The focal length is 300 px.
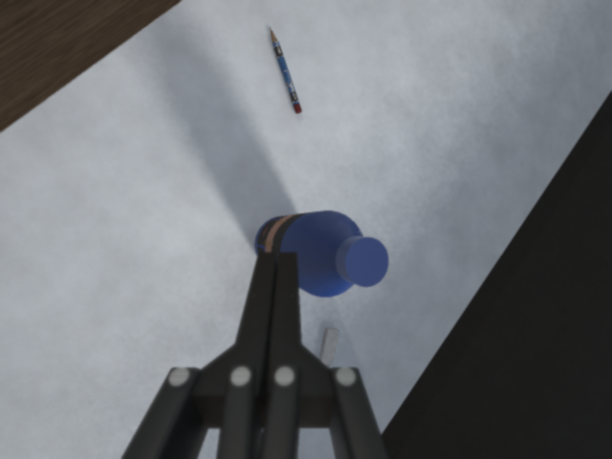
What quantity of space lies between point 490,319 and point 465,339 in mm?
71

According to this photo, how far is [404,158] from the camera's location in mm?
407

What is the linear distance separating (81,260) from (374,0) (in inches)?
18.02

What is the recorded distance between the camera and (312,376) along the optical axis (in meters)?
0.076

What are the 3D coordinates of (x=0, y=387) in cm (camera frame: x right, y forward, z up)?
(-26.7, 26.0, -13.8)

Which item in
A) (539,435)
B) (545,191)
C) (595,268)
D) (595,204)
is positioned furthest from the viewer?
(545,191)

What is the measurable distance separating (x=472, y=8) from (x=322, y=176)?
363 mm

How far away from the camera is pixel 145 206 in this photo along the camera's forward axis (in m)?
0.298

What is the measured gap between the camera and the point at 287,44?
1.141 feet

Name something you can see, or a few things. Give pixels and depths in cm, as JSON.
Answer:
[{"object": "plug", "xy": [329, 345], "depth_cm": 36.0}, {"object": "pen", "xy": [285, 74], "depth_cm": 33.9}, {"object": "bottle", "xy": [325, 251], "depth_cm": 19.6}]

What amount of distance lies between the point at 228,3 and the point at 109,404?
0.431 m

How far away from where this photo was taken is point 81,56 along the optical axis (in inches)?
25.74

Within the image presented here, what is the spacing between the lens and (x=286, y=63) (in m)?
0.348

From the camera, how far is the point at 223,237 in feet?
1.065

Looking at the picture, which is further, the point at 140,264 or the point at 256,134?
the point at 256,134

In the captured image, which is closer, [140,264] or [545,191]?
[140,264]

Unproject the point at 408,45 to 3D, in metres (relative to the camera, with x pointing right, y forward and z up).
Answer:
(0.141, 0.408, 0.252)

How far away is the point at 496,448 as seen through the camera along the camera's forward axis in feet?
1.626
